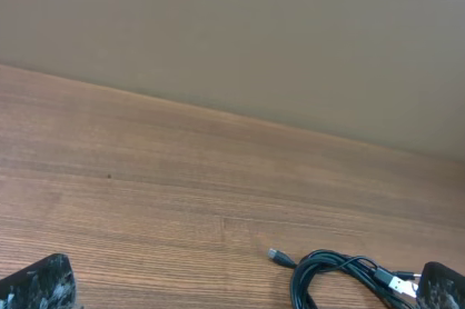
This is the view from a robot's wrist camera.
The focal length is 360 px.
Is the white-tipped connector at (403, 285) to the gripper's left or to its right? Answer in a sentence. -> The white-tipped connector at (403, 285) lies to the gripper's right.
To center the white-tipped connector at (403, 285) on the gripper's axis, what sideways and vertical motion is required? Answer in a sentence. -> To center the white-tipped connector at (403, 285) on the tool axis, the gripper moves 15.6 centimetres right and 21.4 centimetres down.
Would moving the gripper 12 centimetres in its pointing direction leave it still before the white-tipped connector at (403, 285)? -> Yes.
